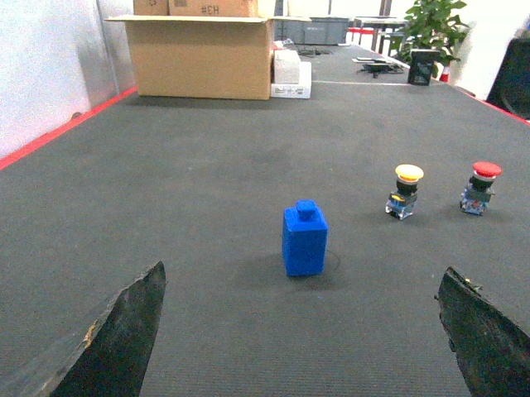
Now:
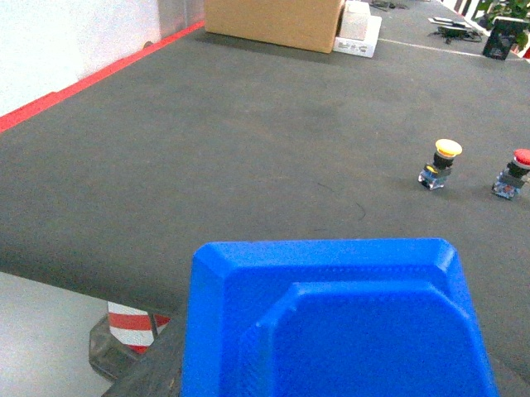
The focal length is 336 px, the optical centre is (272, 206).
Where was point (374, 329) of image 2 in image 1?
out of view
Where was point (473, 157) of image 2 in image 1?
[431, 178]
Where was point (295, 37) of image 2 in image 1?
[230, 89]
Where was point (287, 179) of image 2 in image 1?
[245, 236]
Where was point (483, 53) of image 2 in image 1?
[408, 82]
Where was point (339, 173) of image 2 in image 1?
hidden
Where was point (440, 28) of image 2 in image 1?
[365, 65]
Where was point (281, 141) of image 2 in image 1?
[231, 194]
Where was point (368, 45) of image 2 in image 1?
[304, 88]
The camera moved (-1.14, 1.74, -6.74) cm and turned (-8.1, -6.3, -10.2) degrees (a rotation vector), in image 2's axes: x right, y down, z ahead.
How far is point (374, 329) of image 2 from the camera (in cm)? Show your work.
Same point in image 1: out of view, so can't triangulate
Depth by eye ≈ 6.1 cm
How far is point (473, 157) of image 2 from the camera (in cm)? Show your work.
Same point in image 1: (431, 178)
Lens distortion: small
With the camera's turn undone = (431, 178) rotated by (8.1, 6.3, 10.2) degrees = (489, 161)
Disparity in x = 489 - 473 = 16 px
Pixels from centre = 489 - 272 = 217 px
Depth = (focal length × move right - pixels from centre × move ahead) / disparity = (336 × (-1.14) - 217 × (-6.74)) / 16 = (-383.04 - (-1462.58)) / 16 = 1079.54 / 16 = 67.5 cm
